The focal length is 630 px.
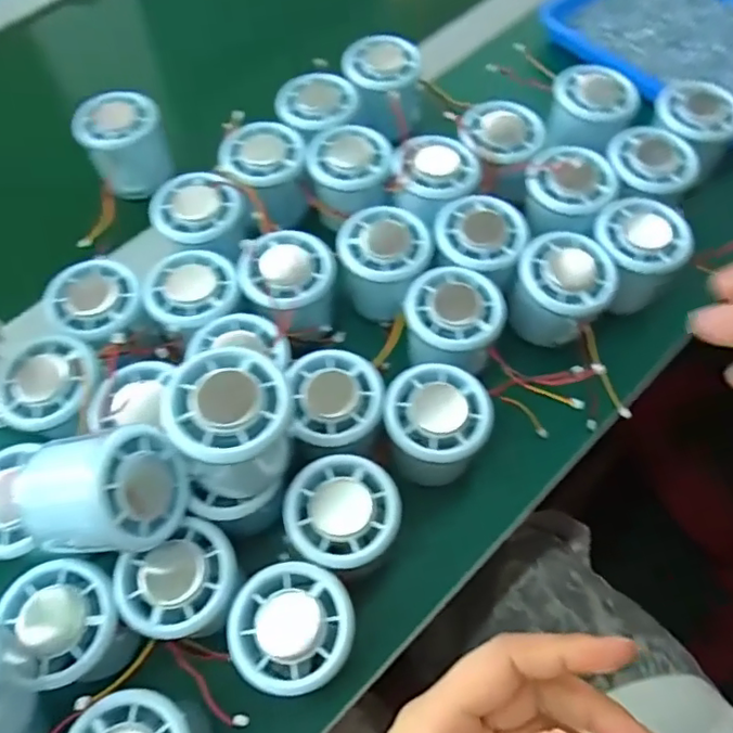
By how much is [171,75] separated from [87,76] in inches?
24.99

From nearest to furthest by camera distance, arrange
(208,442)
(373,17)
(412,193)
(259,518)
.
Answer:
1. (208,442)
2. (259,518)
3. (412,193)
4. (373,17)

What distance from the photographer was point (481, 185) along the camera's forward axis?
1.405 feet

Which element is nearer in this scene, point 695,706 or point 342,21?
point 695,706

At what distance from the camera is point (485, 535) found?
38.2cm

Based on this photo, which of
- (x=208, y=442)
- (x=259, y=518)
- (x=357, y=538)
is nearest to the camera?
(x=208, y=442)

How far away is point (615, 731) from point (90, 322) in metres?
0.336

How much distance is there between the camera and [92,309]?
38.1cm

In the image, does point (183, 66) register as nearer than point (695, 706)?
No

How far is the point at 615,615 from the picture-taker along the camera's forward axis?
0.485 metres

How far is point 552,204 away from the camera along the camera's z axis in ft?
1.361

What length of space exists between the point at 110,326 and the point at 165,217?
0.084 meters

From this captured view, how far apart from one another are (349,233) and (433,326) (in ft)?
0.280

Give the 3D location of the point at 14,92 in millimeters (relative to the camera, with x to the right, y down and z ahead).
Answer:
(-494, -385, 881)

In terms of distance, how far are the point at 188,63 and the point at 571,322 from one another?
2019 millimetres

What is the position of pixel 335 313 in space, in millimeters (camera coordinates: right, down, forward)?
(-22, -37, 439)

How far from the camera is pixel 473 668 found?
0.229m

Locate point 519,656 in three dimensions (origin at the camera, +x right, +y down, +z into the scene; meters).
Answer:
(0.056, 0.106, 0.229)

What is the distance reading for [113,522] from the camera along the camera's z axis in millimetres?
275

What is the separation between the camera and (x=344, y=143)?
17.41 inches

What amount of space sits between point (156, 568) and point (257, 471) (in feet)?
0.232

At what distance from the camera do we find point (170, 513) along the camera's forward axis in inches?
12.11

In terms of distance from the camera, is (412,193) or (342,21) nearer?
(412,193)
